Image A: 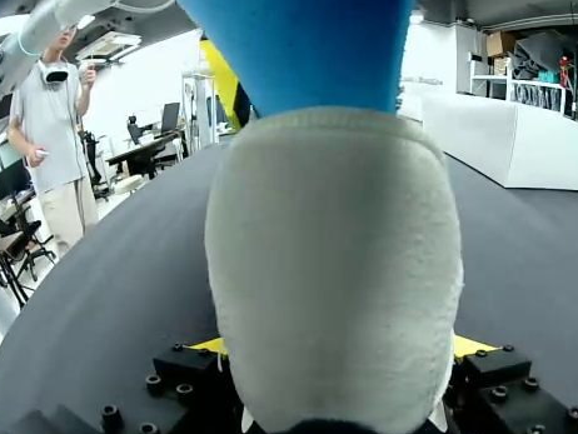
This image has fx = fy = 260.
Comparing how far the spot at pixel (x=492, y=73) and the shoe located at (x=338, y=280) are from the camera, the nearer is the shoe located at (x=338, y=280).
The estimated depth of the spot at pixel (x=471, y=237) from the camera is 20.7cm.
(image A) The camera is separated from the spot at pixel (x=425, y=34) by 336.6cm.
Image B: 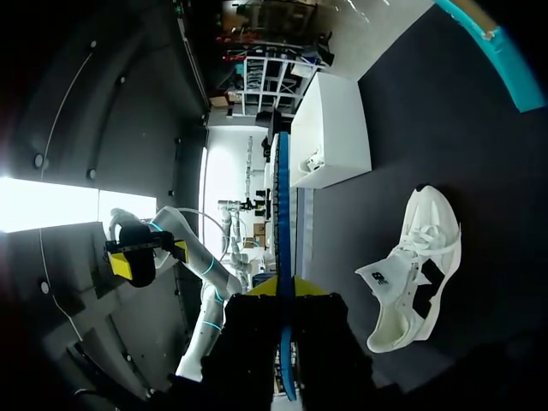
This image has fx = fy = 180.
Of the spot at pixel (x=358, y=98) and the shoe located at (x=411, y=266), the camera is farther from the spot at pixel (x=358, y=98).
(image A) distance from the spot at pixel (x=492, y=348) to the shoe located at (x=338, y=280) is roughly 7.1cm
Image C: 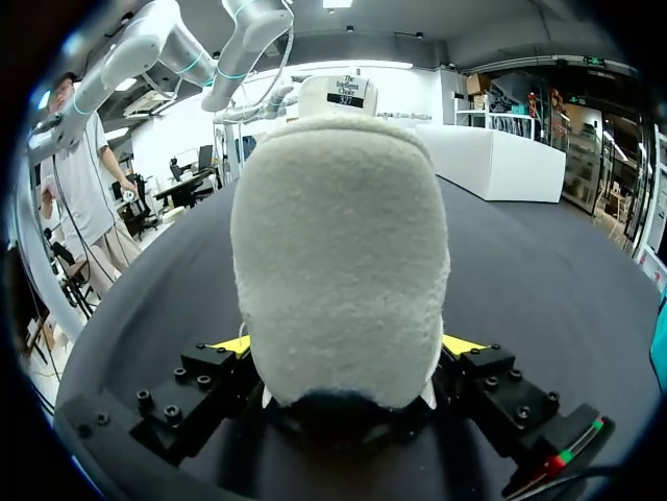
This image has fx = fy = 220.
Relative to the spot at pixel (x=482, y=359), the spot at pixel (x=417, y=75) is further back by 323.2cm.
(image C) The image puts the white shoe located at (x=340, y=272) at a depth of 4.9cm.
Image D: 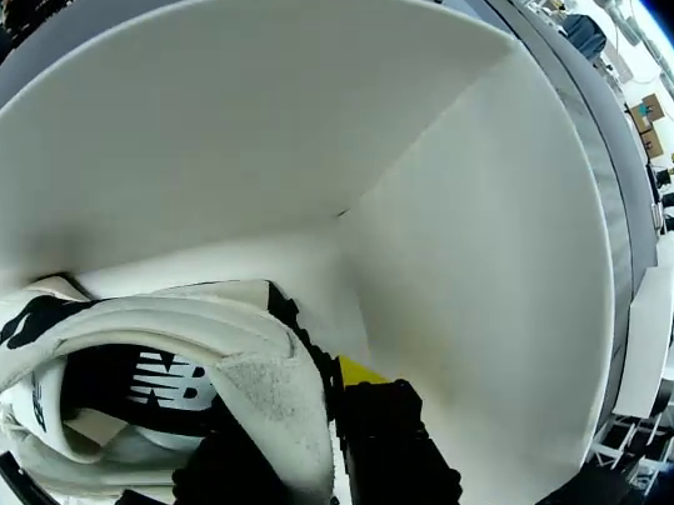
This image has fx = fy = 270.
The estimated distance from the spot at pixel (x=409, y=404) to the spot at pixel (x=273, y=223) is 10.3cm.
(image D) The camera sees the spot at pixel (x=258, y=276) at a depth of 15.2cm.
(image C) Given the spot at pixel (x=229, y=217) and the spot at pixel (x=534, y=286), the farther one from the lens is the spot at pixel (x=229, y=217).
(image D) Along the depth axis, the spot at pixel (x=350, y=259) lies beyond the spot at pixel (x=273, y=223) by 2.9cm.
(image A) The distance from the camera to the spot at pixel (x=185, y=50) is 392.5cm.
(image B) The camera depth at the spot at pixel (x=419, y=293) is 18.5cm.
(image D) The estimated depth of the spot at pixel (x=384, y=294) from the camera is 12.7cm.
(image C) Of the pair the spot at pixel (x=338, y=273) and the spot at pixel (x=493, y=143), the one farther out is the spot at pixel (x=493, y=143).
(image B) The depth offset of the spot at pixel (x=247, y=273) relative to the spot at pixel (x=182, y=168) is -242.5cm.
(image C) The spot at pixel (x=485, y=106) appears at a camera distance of 274.4cm.
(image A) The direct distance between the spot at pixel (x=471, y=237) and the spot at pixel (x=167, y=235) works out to 32.5cm.
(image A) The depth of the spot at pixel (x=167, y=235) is 28.3cm.
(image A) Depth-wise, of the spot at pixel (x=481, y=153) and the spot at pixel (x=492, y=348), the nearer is the spot at pixel (x=492, y=348).
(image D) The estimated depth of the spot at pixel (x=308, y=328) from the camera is 15.4cm.
